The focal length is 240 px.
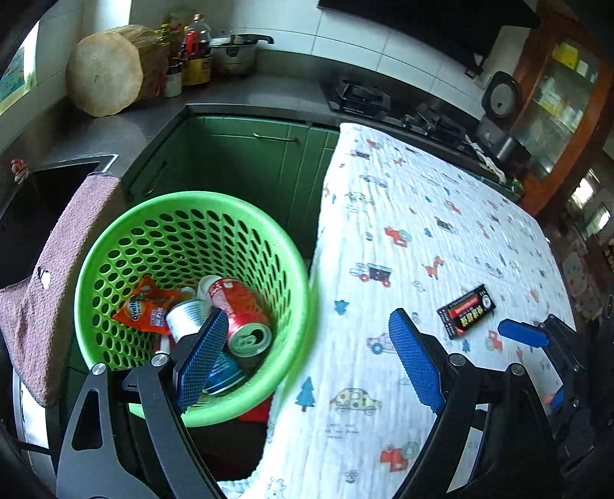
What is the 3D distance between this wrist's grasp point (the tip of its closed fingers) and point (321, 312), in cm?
11.2

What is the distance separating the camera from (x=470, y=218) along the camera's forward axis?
425mm

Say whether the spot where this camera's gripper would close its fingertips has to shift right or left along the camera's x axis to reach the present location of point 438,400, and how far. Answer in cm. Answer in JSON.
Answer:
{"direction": "right", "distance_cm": 4.5}

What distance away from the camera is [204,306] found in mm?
259

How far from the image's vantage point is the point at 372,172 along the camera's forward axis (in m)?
0.427

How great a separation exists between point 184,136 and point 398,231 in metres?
0.636

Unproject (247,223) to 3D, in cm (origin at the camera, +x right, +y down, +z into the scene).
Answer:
(-7.8, -3.1, 29.1)

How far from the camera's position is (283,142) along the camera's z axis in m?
0.683

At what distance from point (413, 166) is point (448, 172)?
0.145 m

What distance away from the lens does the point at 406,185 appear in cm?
42.7

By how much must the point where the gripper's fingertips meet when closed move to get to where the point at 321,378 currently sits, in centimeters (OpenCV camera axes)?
(1.1, 8.6, 6.5)

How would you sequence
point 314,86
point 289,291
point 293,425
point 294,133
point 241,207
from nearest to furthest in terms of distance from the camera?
point 293,425 < point 289,291 < point 241,207 < point 294,133 < point 314,86

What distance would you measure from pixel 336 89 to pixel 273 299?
89.1 cm

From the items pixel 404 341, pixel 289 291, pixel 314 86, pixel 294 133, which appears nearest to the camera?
pixel 404 341

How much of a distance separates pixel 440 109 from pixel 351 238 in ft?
4.149

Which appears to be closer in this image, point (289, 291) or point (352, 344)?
point (352, 344)

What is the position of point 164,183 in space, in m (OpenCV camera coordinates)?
(-0.370, -0.164, 0.506)

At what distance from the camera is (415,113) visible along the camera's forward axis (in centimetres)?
93.8

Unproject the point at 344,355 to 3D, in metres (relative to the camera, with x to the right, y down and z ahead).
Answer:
(0.034, 0.105, 0.214)

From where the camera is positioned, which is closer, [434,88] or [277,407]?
[277,407]

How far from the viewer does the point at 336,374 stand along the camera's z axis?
201mm

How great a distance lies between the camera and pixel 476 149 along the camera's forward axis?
871 mm

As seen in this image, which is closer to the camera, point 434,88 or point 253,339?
point 253,339

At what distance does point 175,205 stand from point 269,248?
0.143 meters

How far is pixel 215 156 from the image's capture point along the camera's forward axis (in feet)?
2.273

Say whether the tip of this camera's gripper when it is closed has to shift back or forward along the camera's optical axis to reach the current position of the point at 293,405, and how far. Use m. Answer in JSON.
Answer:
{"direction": "forward", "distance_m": 0.046}

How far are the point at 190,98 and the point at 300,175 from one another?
1.522 feet
